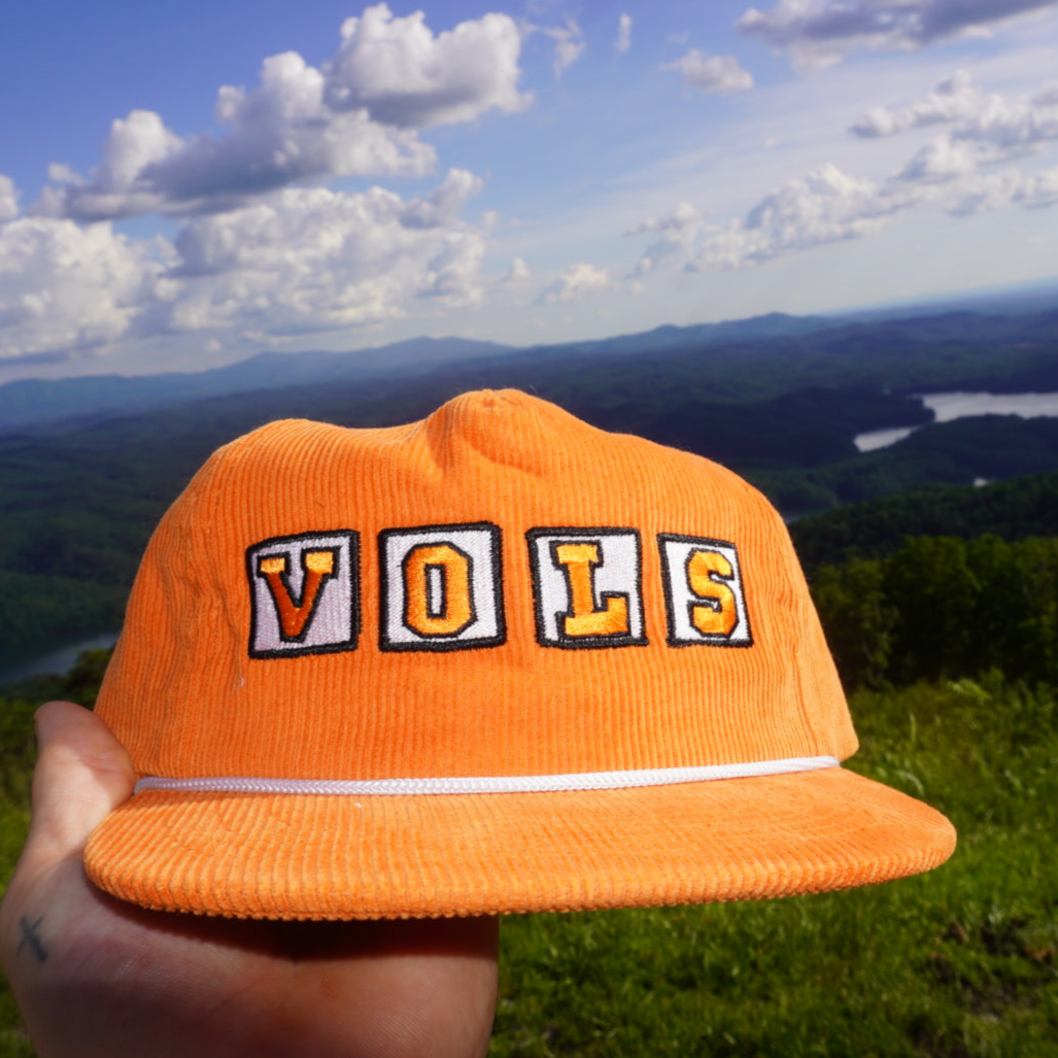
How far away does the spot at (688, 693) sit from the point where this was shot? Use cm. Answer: 28.5 cm
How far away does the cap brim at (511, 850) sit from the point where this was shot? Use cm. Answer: 25.1 cm
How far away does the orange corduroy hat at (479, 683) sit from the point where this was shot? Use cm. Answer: 27.5 cm
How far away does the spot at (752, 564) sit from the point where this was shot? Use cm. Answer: 31.4 cm
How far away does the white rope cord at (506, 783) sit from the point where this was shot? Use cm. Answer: 27.1 cm
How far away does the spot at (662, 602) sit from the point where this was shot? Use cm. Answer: 29.0 cm
